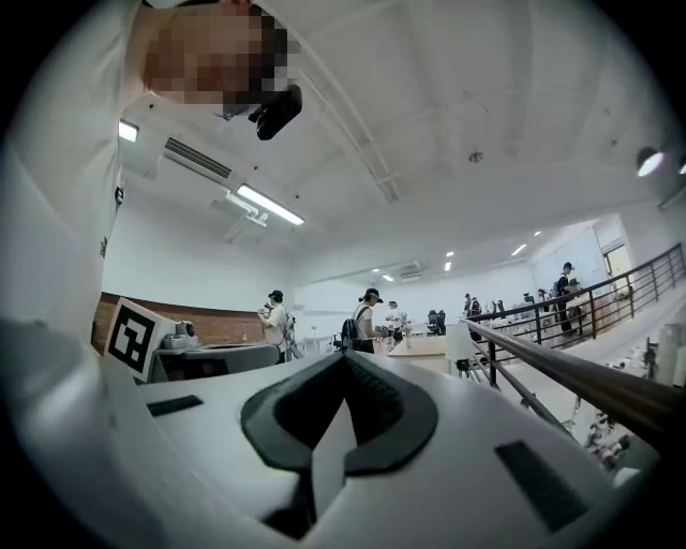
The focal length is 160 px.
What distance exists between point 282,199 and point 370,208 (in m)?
1.813

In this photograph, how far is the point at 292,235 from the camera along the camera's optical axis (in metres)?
3.902

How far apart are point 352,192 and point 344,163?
669 millimetres

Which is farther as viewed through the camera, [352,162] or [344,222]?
[344,222]

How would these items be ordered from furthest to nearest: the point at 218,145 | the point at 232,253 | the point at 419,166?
the point at 232,253
the point at 419,166
the point at 218,145

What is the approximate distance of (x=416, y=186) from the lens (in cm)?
278.6

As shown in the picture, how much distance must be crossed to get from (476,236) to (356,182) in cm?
227.3

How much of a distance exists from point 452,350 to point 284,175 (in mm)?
2986

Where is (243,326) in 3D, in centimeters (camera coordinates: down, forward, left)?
(113.2, 297.8, 213.2)

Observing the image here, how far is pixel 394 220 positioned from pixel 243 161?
9.161ft

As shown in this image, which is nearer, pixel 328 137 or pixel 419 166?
pixel 328 137

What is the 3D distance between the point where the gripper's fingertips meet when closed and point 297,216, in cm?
275.2

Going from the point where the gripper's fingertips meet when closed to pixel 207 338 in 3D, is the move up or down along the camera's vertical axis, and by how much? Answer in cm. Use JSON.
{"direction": "down", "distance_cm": 114.9}

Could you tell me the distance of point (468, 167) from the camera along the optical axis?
222.9 cm

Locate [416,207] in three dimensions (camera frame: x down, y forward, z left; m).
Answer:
(-1.245, 2.823, -1.354)

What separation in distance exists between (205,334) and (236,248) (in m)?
1.837

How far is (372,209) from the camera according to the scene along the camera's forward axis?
129.81 inches

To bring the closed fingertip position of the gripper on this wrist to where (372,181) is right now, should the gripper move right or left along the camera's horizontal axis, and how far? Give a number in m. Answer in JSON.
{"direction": "right", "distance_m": 0.470}

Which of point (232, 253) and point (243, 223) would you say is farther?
point (232, 253)

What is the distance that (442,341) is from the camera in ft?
6.599

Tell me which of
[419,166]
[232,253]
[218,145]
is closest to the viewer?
[218,145]

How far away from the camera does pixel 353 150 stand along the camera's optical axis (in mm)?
1958

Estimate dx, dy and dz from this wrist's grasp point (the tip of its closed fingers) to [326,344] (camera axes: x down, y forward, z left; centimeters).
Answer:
(225.7, 479.5, 60.4)

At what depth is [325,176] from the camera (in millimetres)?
2462

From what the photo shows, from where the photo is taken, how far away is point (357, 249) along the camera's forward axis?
3.357 meters

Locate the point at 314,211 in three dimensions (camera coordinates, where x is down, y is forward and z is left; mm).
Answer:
(-1305, 3309, 661)

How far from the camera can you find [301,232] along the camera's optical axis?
12.576 feet
